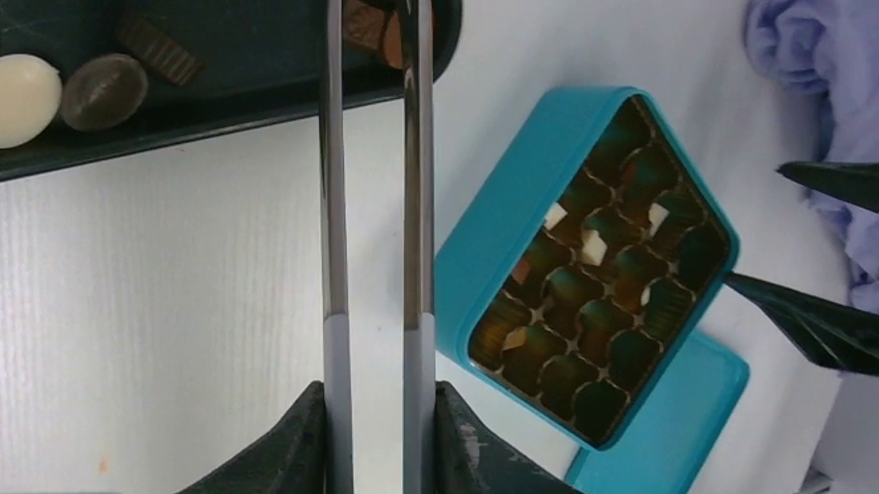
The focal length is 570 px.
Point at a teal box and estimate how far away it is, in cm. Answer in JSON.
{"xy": [588, 254], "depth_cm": 36.1}
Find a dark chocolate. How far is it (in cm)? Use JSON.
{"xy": [105, 89], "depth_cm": 22.3}
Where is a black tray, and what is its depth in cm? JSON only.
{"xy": [253, 36], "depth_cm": 26.0}
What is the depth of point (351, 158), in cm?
30.2
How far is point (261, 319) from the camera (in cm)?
30.8
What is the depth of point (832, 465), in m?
0.80
